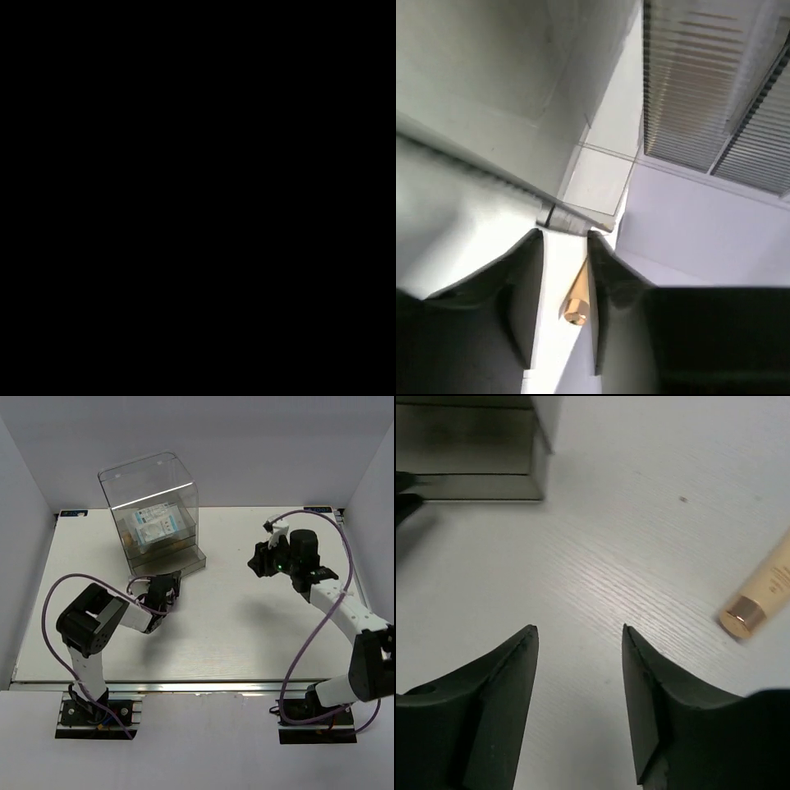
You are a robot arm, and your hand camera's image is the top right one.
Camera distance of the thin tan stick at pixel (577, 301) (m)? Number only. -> 0.438
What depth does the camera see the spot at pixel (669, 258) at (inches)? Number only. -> 32.5
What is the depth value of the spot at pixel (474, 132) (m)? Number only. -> 0.141
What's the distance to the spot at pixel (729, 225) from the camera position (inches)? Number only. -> 25.4
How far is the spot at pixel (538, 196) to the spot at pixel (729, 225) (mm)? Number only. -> 515
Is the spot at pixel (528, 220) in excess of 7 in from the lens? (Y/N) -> Y.
